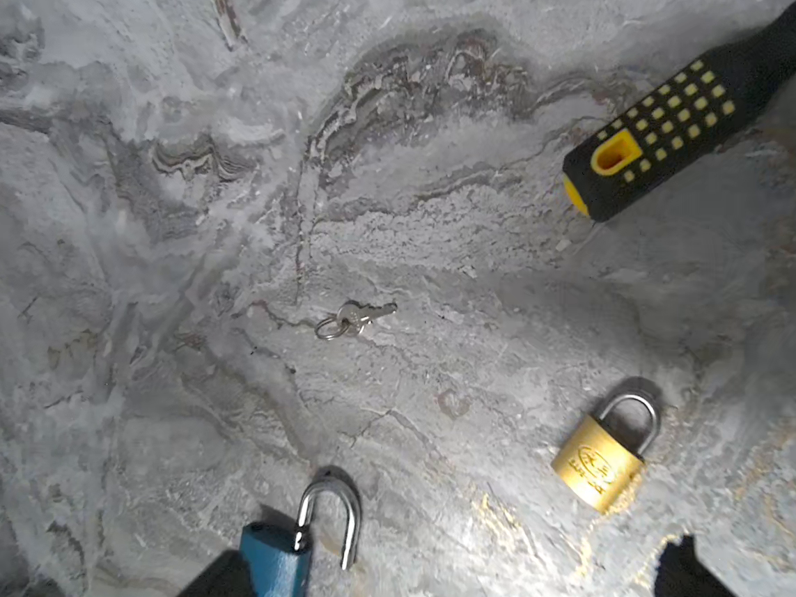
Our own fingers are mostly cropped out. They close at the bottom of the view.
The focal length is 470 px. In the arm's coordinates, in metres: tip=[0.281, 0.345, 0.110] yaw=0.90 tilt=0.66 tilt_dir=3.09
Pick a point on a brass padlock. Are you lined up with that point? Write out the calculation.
Brass padlock: at (596, 464)
Spot straight below the gripper: (550, 464)
Error right in the picture ≈ 0.017 m
Error up in the picture ≈ 0.002 m
Picture right, in the arm's axes = (cos(yaw), sin(yaw)) = (cos(0.90), sin(0.90)) = (0.622, 0.783)
Picture up, in the arm's axes = (-sin(yaw), cos(yaw)) = (-0.783, 0.622)
Move = error right · picture right + error up · picture up = 0.017 · (0.622, 0.783) + 0.002 · (-0.783, 0.622) = (0.009, 0.015) m
Goal = tip + move = (0.281, 0.345) + (0.009, 0.015) = (0.290, 0.360) m
Distance to move = √(0.009² + 0.015²) = 0.017 m
Lined up (within 0.02 m)? 0.017 < 0.02, so yes
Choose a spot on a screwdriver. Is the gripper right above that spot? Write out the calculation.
Screwdriver: at (712, 99)
Spot straight below the gripper: (550, 464)
Error right in the picture ≈ 0.057 m
Error up in the picture ≈ 0.114 m
Picture right, in the arm's axes = (cos(yaw), sin(yaw)) = (cos(0.90), sin(0.90)) = (0.622, 0.783)
Picture up, in the arm's axes = (-sin(yaw), cos(yaw)) = (-0.783, 0.622)
Move = error right · picture right + error up · picture up = 0.057 · (0.622, 0.783) + 0.114 · (-0.783, 0.622) = (-0.054, 0.116) m
Goal = tip + move = (0.281, 0.345) + (-0.054, 0.116) = (0.227, 0.461) m
Distance to move = √((-0.054)² + 0.116²) = 0.128 m
Lined up (within 0.02 m)? 0.128 ≥ 0.02, so no
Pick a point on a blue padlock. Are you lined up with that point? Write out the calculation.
Blue padlock: at (276, 552)
Spot straight below the gripper: (550, 464)
Error right in the picture ≈ -0.130 m
Error up in the picture ≈ -0.050 m
Picture right, in the arm's axes = (cos(yaw), sin(yaw)) = (cos(0.90), sin(0.90)) = (0.622, 0.783)
Picture up, in the arm's axes = (-sin(yaw), cos(yaw)) = (-0.783, 0.622)
Move = error right · picture right + error up · picture up = -0.130 · (0.622, 0.783) + (-0.050) · (-0.783, 0.622) = (-0.042, -0.133) m
Goal = tip + move = (0.281, 0.345) + (-0.042, -0.133) = (0.239, 0.212) m
Distance to move = √((-0.042)² + (-0.133)²) = 0.139 m
Lined up (within 0.02 m)? 0.139 ≥ 0.02, so no
